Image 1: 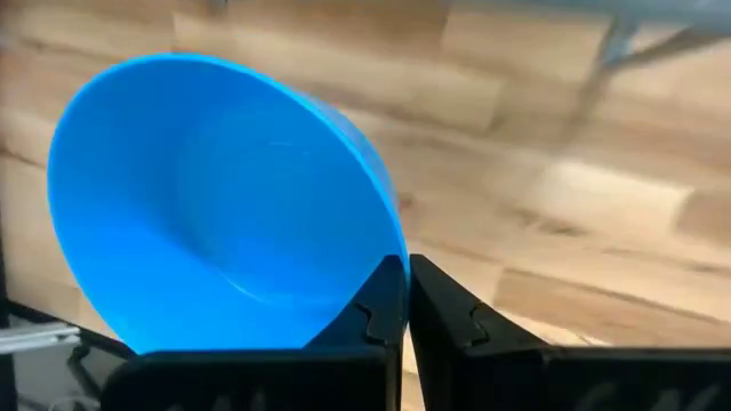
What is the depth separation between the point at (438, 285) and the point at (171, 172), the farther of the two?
Roughly 6.0 centimetres.

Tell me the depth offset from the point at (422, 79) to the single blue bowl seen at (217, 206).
My estimate is -12.4 centimetres.

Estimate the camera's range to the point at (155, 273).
Estimated at 14.3 centimetres.

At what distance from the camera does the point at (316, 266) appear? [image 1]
14.9 centimetres or so.

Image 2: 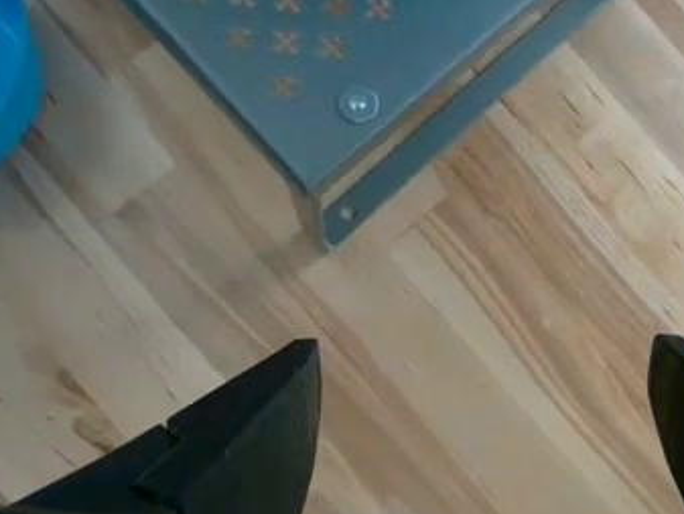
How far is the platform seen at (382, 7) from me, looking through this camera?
Its depth is about 16.8 centimetres.

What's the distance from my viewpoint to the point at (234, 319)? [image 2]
The camera is 29.7 centimetres from the point at (234, 319).

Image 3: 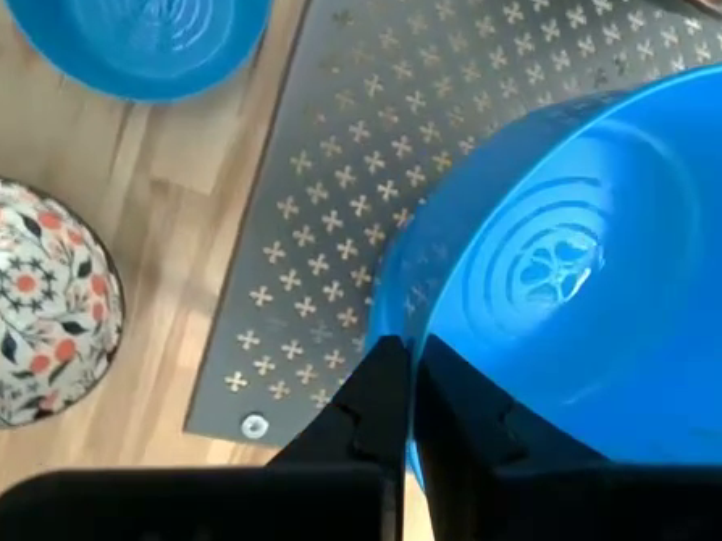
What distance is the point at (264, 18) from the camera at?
Around 25.5 centimetres.

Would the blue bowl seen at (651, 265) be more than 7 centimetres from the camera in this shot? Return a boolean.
True

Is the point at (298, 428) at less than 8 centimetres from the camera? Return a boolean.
False

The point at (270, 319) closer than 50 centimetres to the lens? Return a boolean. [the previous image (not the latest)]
True

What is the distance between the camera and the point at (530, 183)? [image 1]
Close to 27.4 centimetres.

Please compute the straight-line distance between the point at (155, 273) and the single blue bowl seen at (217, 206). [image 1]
Somewhere around 3.4 centimetres.

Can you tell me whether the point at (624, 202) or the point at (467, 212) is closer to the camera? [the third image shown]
The point at (467, 212) is nearer.

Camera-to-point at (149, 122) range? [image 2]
Approximately 30.7 centimetres.

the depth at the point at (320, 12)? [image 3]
17.0 centimetres or so.

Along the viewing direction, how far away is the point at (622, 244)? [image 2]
Its depth is about 29.9 centimetres.

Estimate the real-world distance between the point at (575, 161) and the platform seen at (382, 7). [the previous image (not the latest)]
~17.0 centimetres

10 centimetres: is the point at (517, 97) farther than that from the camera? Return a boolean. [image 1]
True

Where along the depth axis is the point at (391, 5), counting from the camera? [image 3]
The depth is 17.4 centimetres.

